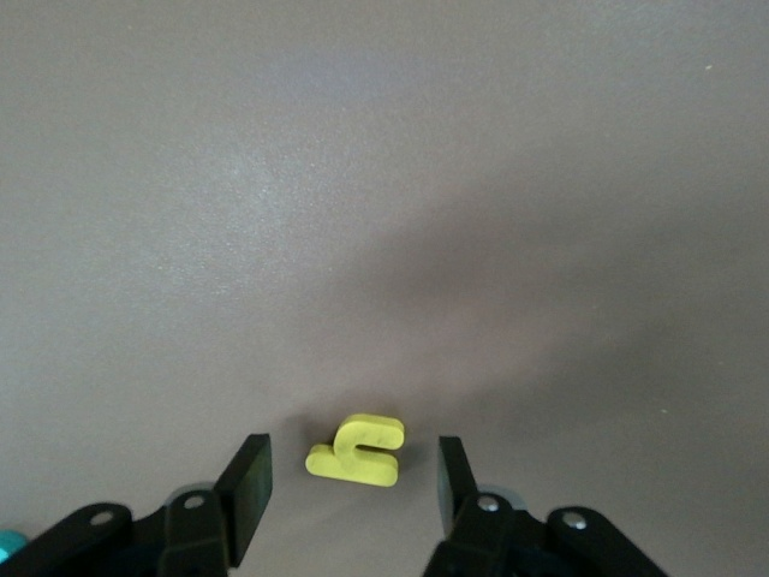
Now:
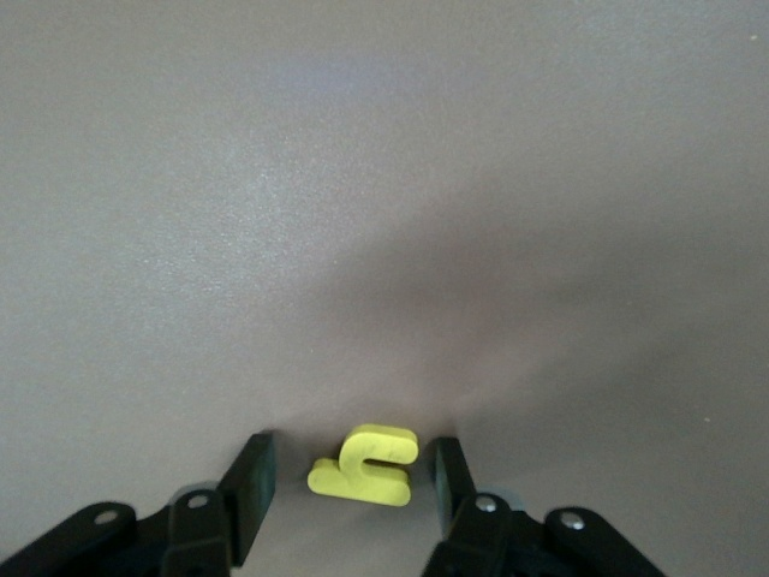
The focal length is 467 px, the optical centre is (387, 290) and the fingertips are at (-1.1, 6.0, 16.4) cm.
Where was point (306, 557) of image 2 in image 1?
[305, 531]
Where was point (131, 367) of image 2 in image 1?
[149, 362]
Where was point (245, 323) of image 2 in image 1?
[249, 324]
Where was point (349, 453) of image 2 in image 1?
[342, 440]
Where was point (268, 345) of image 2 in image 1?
[270, 343]
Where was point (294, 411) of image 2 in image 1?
[294, 402]
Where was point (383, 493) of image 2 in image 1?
[373, 475]
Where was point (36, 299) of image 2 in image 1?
[62, 301]
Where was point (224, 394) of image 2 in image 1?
[230, 387]
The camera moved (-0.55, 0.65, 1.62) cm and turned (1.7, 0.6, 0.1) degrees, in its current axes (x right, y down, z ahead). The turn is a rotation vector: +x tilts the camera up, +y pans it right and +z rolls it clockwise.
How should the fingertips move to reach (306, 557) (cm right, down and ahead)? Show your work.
Same point in image 1: (305, 531)
Lens distortion: small
With the camera's turn undone = (305, 531) rotated by (-1.7, -0.6, -0.1) degrees = (299, 549)
Shift in y = 549 - 557 = -8 px, too small to triangulate
Depth ≈ 16.1 cm
Right of the camera = (x - centre x) × depth / focal length = (306 - 387) × 16.1 / 467 = -2.8 cm
Down from the camera = (y - centre y) × depth / focal length = (557 - 290) × 16.1 / 467 = 9.2 cm
Offset = (right, down, depth) - fingertips = (-2.8, 9.2, 16.1) - (-1.1, 6.0, 16.4) = (-1.7, 3.2, -0.3) cm
Would closing now pinch that exact spot? no
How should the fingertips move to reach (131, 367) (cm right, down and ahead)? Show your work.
Same point in image 1: (149, 362)
Lens distortion: small, but there's too little parallax to triangulate reliably
Depth ≈ 15.8 cm
Right of the camera = (x - centre x) × depth / focal length = (131 - 387) × 15.8 / 467 = -8.7 cm
Down from the camera = (y - centre y) × depth / focal length = (367 - 290) × 15.8 / 467 = 2.6 cm
Offset = (right, down, depth) - fingertips = (-8.7, 2.6, 15.8) - (-1.1, 6.0, 16.4) = (-7.6, -3.4, -0.6) cm
Would closing now pinch that exact spot? no
